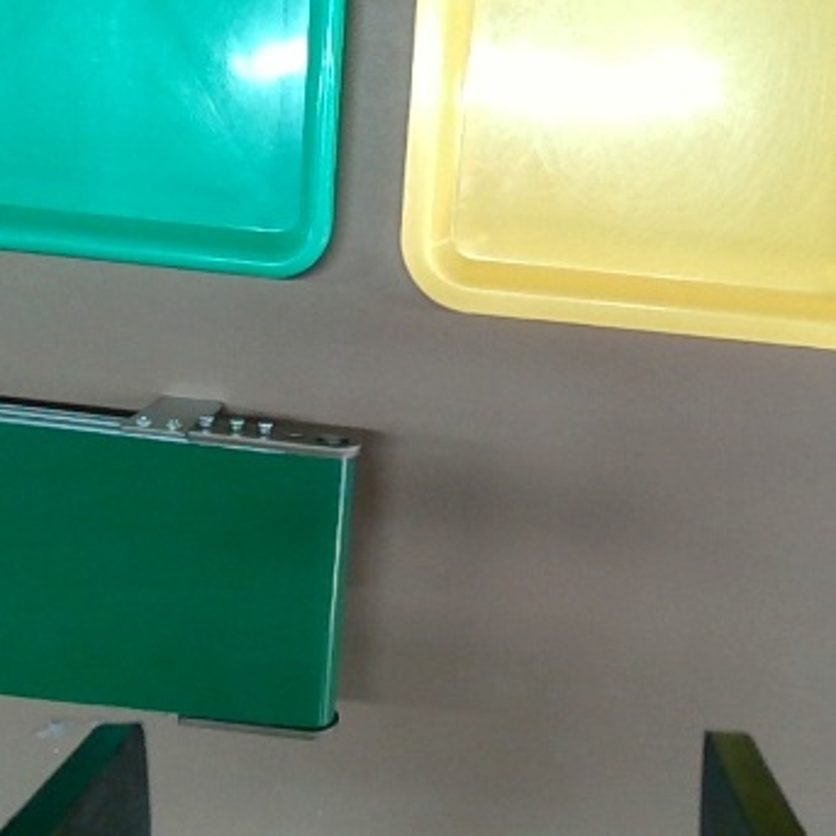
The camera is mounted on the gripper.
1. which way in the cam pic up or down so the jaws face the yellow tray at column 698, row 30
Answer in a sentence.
To point straight at the yellow tray at column 698, row 30, the robot's hand shifts in its camera picture up.
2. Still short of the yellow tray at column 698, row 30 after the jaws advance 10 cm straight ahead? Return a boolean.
True
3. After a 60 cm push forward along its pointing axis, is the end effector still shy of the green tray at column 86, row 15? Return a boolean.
False
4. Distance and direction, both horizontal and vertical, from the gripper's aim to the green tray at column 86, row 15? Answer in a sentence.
The end effector points straight at the green tray at column 86, row 15 after shifting 19.3 cm to the left and 22.2 cm up.
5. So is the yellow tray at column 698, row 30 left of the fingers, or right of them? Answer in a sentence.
To line up with the yellow tray at column 698, row 30, the gripper must shift right.
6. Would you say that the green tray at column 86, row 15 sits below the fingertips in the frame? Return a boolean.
False.
